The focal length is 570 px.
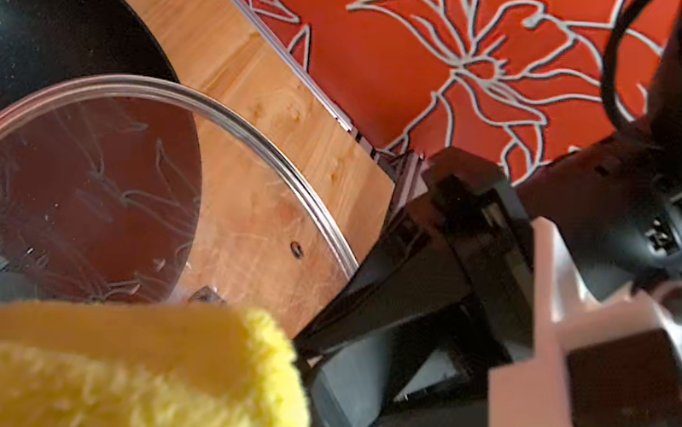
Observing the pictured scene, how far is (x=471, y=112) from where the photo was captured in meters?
0.77

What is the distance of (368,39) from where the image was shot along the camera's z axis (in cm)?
73.6

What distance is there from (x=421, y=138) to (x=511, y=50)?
17.4 centimetres

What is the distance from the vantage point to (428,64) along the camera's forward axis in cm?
73.8

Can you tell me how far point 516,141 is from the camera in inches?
30.54

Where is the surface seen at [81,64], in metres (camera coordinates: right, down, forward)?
(-0.210, -0.113, 0.430)

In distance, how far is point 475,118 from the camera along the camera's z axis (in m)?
0.77

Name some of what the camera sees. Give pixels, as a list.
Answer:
- lid (104, 182)

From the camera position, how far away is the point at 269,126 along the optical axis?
62.7 centimetres

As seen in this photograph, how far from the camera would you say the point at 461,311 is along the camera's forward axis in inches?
9.63

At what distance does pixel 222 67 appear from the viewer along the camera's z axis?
0.60 metres

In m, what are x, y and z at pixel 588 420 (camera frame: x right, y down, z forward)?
(0.058, 0.045, 0.156)
